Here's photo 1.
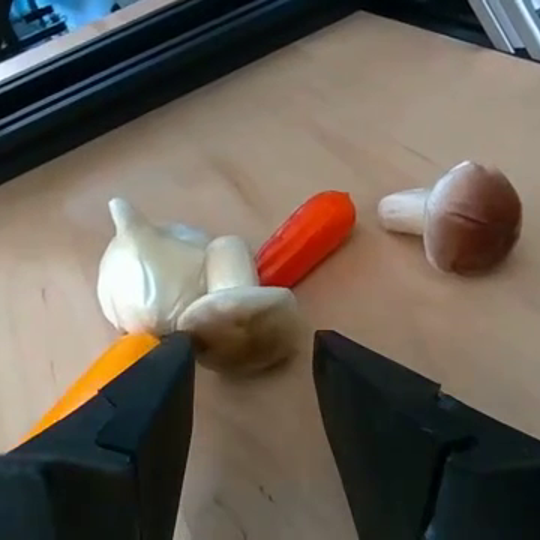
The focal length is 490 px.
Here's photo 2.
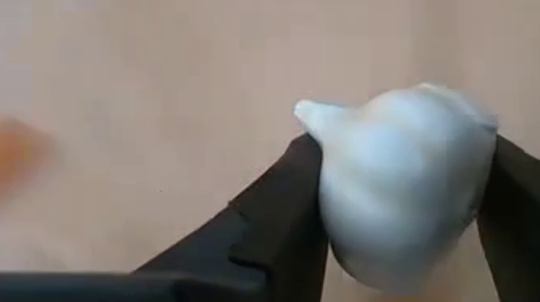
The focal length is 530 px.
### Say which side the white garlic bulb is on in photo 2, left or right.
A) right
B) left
A) right

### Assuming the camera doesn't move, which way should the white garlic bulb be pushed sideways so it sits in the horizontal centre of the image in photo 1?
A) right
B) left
A) right

